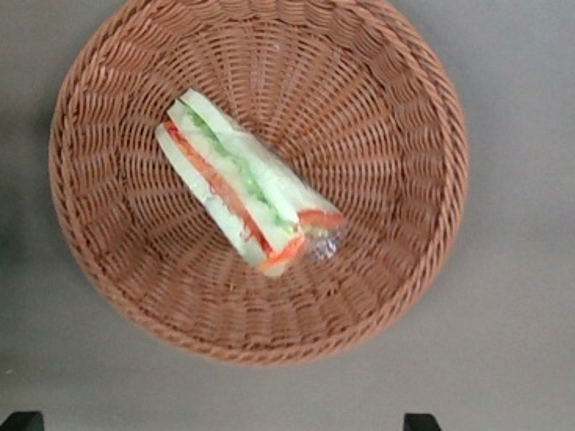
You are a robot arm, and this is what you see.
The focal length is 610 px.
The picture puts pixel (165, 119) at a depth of 45 cm.
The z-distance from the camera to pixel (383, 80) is 44 cm.
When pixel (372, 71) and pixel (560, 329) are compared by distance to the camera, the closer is pixel (372, 71).
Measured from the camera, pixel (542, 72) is 45 cm away.
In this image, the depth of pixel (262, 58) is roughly 44 cm.
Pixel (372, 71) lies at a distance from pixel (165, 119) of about 16 cm.
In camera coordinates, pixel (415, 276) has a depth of 44 cm.
